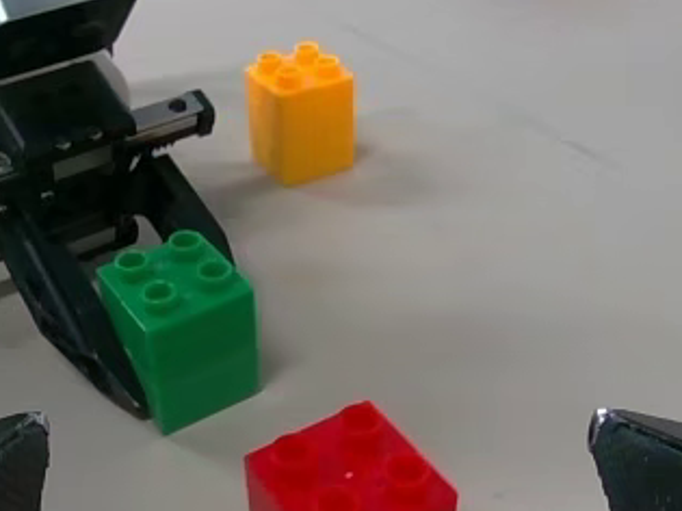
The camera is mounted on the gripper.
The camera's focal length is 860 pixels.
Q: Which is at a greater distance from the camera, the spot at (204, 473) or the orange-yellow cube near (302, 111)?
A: The orange-yellow cube near (302, 111).
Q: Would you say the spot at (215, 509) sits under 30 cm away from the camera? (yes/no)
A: Yes.
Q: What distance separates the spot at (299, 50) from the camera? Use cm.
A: Around 33.2 cm.
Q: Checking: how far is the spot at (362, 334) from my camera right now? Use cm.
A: Around 25.5 cm.
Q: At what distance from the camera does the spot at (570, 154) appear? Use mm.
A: Around 341 mm.
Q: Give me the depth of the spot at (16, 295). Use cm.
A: Around 27.3 cm.
